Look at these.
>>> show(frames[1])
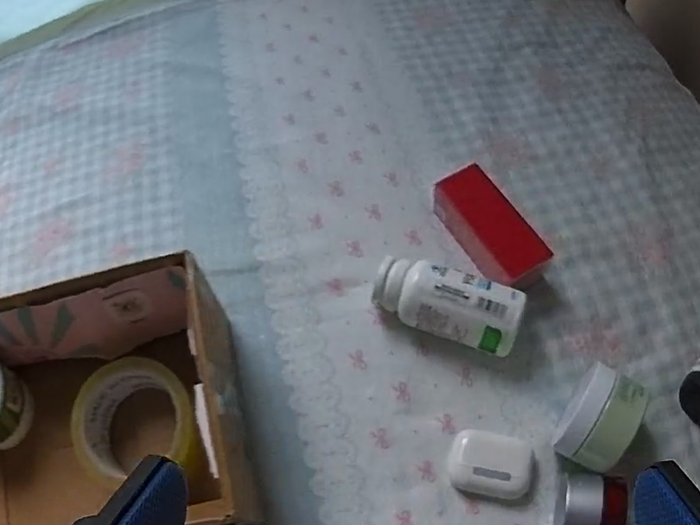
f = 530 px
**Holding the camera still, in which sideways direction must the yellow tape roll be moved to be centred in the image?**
right

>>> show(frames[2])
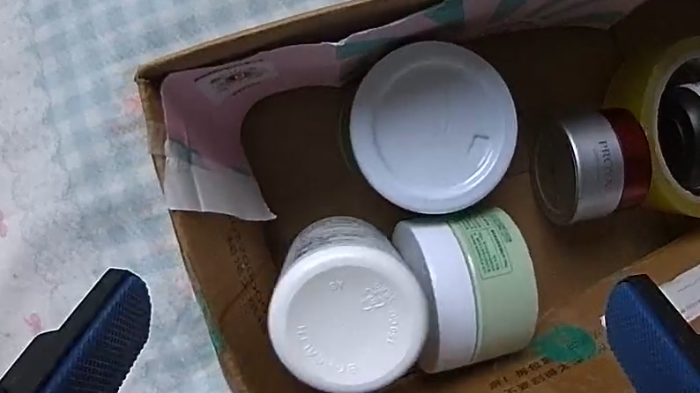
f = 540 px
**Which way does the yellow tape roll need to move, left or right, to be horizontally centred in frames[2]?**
left

